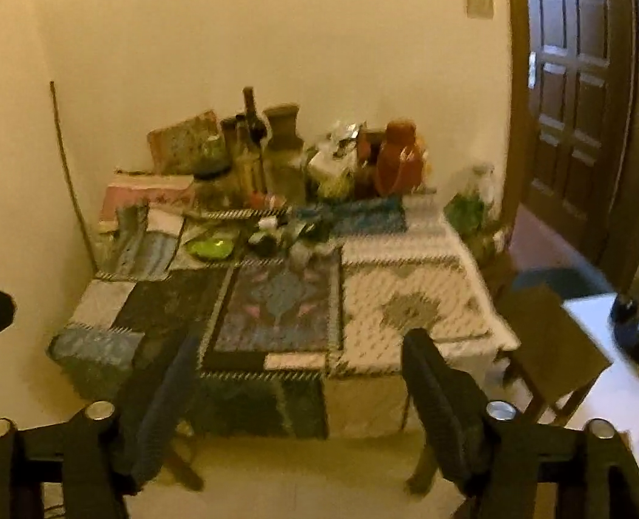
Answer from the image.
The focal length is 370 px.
Q1. Distance from the surface at (152, 187) to the surface at (475, 439)?
A1. ~36.9 inches

Q2. Compute the depth of the surface at (152, 187) in camera coordinates.
A2. ~33.9 inches

Q3. Estimate the camera's range to the surface at (231, 69).
A3. ~36.9 inches

Q4. Please verify whether the lens is less than 30 inches from the surface at (518, 388). Yes or no?
A4. no

Q5. Could you estimate how far the surface at (483, 371) is from the camera?
A5. ~19.7 inches

Q6. Tell me the distance from the viewpoint to the surface at (475, 439).
A6. ~2.9 inches

